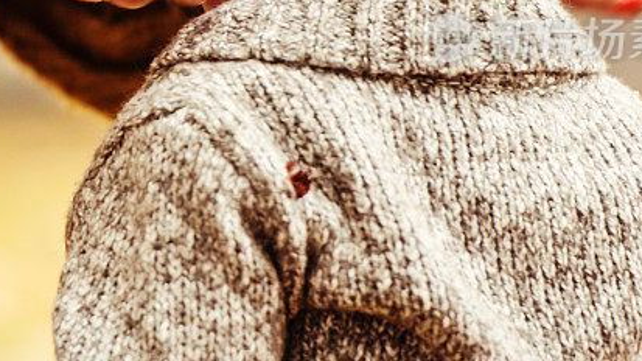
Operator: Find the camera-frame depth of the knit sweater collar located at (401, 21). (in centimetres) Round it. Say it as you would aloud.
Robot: Eighty-three centimetres
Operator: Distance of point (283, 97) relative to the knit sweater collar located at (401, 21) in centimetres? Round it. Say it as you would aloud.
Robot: Six centimetres
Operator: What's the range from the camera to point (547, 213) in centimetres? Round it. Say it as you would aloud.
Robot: Eighty-four centimetres
